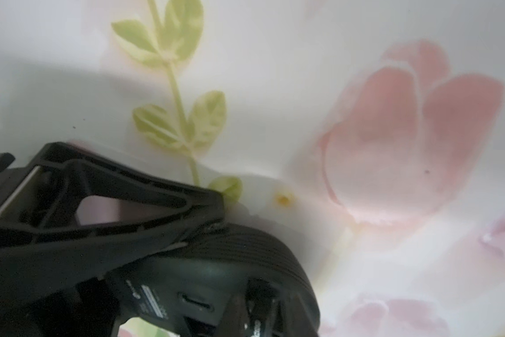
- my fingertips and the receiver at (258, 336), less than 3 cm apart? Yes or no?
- yes
